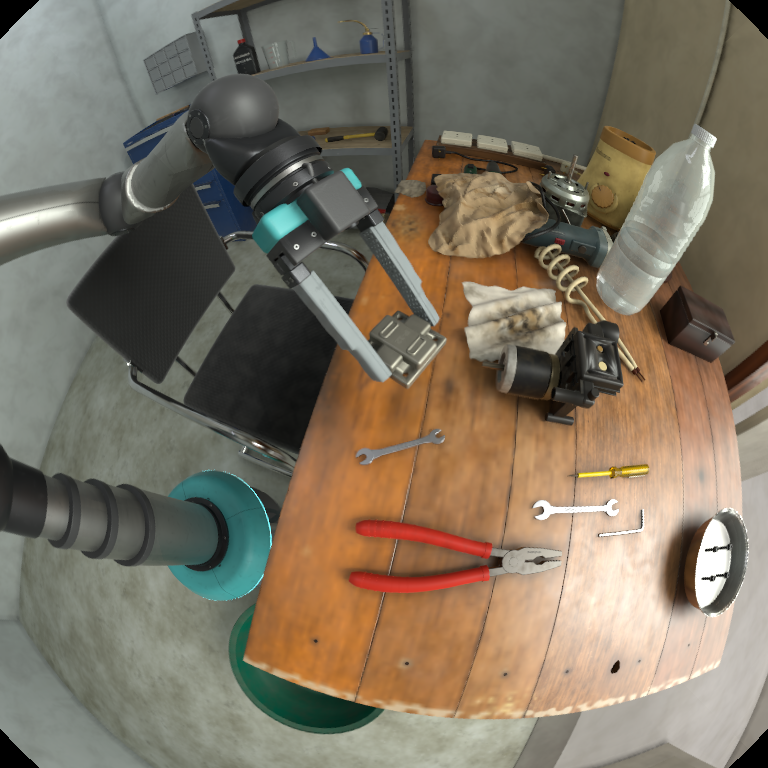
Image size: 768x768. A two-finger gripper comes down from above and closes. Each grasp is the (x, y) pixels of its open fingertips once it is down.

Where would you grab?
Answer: [[456, 596], [464, 526]]

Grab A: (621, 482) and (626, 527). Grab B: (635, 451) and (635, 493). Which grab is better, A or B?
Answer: B

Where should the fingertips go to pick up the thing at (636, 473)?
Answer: [[620, 495], [626, 449]]

